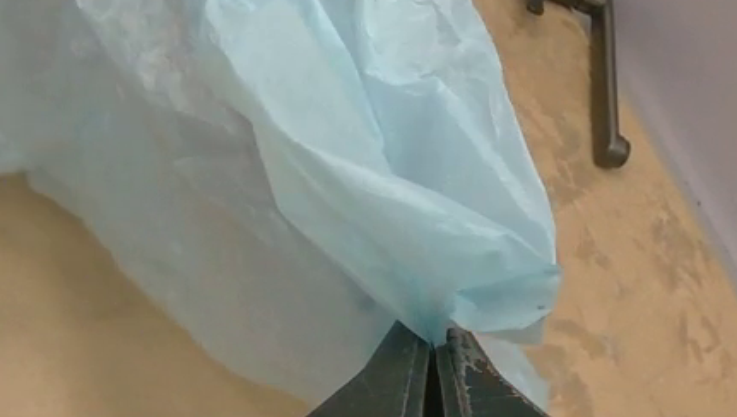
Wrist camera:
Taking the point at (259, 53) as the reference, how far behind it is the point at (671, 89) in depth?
Around 47.8 centimeters.
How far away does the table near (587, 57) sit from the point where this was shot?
Around 64.5 centimeters.
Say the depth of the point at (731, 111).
Around 57.2 centimeters.
